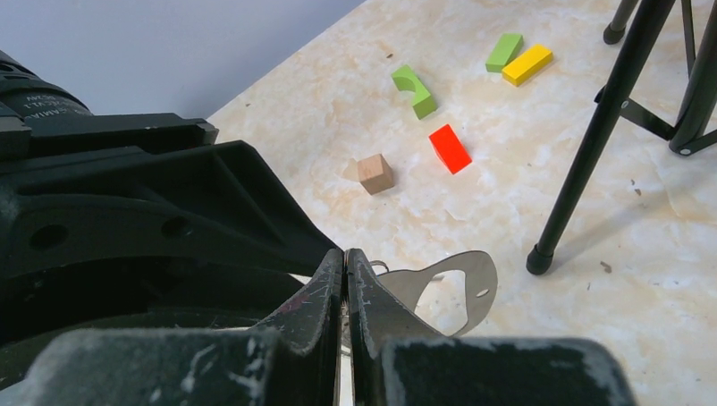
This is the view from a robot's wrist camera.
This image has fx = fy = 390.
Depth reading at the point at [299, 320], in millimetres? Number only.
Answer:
79
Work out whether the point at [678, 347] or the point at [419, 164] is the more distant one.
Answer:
point at [419, 164]
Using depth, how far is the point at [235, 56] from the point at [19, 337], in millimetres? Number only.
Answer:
690
